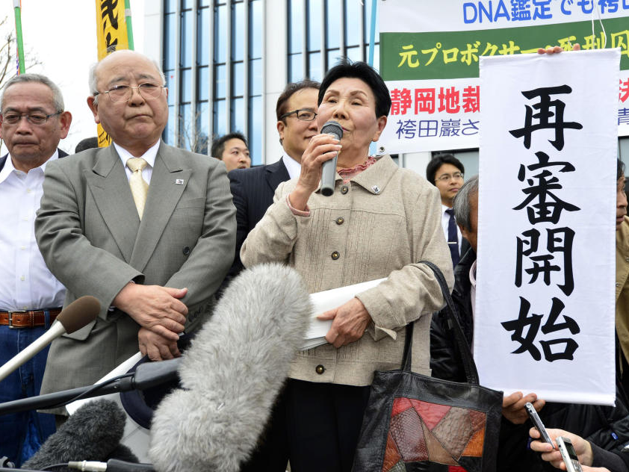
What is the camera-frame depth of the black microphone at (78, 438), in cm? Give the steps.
Edge pixels: (21, 467), (134, 456)
Real size across the line of sight ≈ 28.9 cm
Size in the image = √((134 − 21)² + (467 − 456)²) = 114 px
Focal length ≈ 650 px
Distance from the camera = focal length × real size ÷ size in the image = 650 × 28.9 ÷ 114 = 164.8 cm
